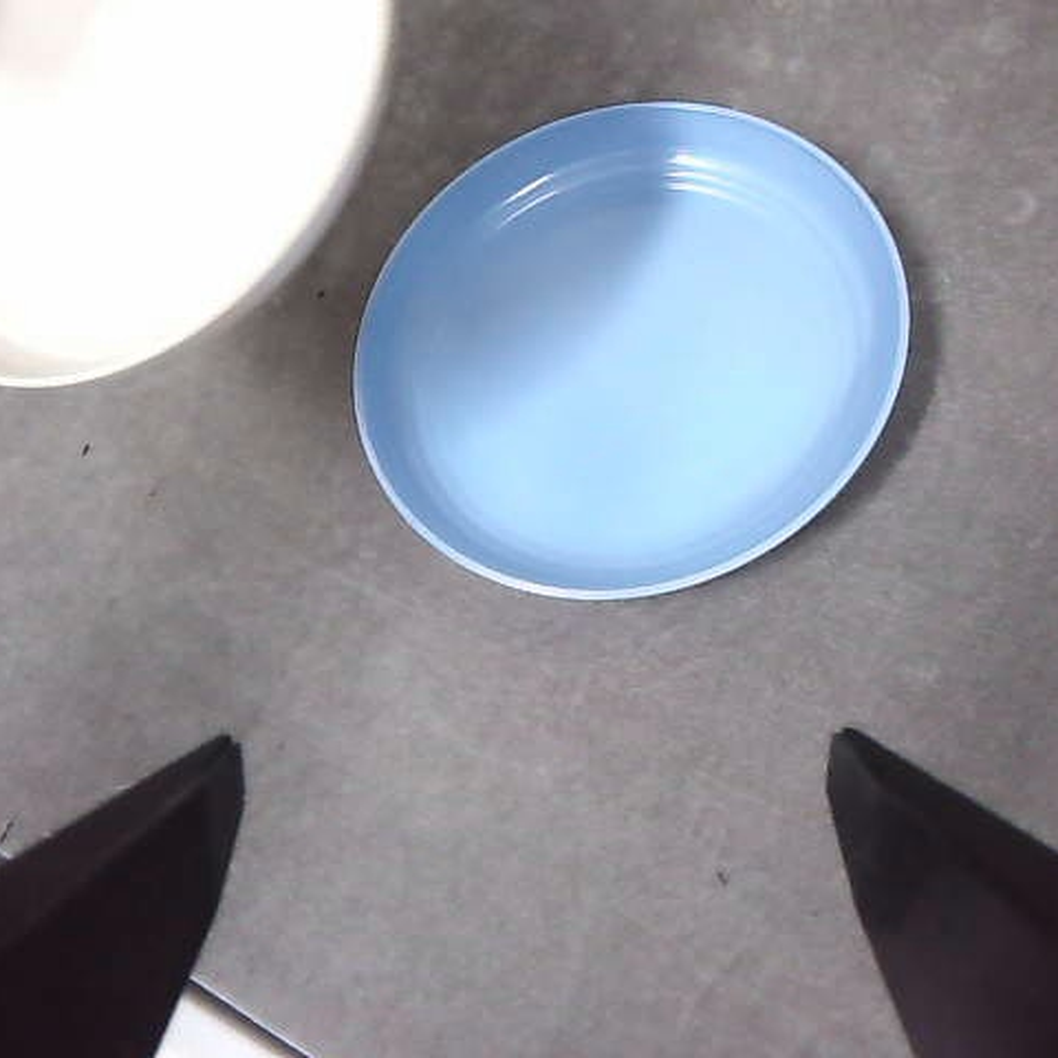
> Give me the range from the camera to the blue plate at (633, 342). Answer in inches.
The blue plate at (633, 342) sits about 14.8 inches away.
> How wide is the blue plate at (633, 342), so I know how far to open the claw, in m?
Probably around 0.198 metres.
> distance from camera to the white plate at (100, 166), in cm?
That's 35.2 centimetres.
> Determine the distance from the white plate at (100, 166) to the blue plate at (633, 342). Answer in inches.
Looks like 7.9 inches.
